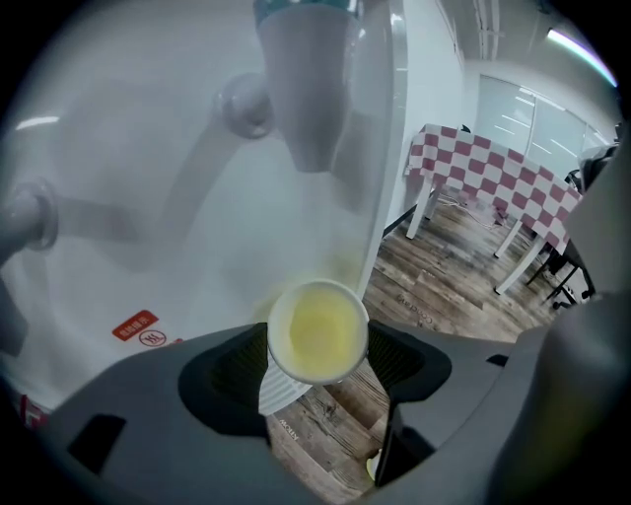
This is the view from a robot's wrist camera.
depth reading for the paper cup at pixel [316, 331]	10 centimetres
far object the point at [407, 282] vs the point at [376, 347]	the point at [407, 282]
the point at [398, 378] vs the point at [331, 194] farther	the point at [331, 194]
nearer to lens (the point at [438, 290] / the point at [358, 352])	the point at [358, 352]
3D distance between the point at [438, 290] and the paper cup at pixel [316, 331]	86 centimetres
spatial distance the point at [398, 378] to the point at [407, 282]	78 centimetres
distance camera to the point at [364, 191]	10 centimetres
